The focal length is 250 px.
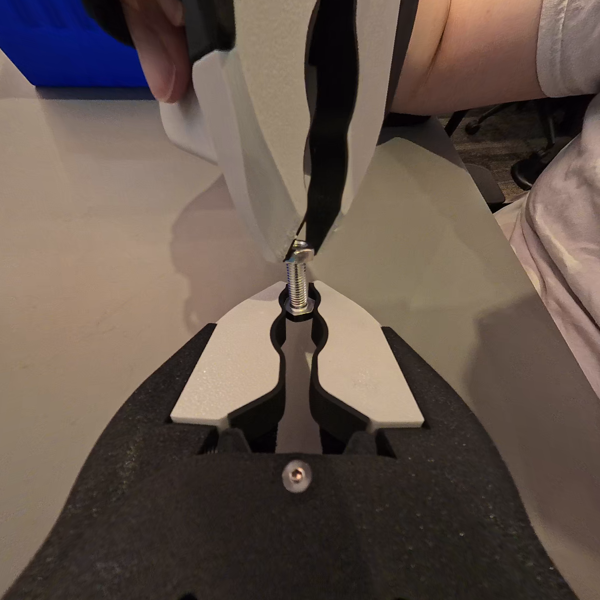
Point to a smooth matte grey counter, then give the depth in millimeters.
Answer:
(97, 259), 210 millimeters

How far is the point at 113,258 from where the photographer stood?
0.21 m

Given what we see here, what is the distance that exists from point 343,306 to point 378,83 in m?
0.08

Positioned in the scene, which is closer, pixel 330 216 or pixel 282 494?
pixel 282 494

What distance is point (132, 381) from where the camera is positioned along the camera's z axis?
179 mm

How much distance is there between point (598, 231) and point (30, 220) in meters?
0.50

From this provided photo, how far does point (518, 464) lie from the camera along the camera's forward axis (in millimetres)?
185

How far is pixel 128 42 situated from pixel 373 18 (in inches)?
2.81

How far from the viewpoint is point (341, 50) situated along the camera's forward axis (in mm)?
76

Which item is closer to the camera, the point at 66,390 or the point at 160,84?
the point at 160,84

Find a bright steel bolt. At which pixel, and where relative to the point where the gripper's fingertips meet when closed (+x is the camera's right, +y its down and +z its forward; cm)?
(296,285), offset (0.0, 0.2, -4.0)

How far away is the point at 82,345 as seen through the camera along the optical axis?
0.18 m

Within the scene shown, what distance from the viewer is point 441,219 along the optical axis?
0.27 metres

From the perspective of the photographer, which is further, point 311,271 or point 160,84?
point 311,271

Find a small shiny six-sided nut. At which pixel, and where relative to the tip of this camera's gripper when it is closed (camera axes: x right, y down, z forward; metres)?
(301, 255), offset (0.002, -0.009, -0.051)

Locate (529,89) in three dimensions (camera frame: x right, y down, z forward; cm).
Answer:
(22.3, -20.4, 24.5)

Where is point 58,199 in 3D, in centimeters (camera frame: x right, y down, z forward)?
(-21.8, -9.1, 22.8)

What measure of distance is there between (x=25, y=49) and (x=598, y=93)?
54.7 centimetres

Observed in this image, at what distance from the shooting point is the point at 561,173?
0.26 m

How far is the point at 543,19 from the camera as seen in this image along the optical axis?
204 mm
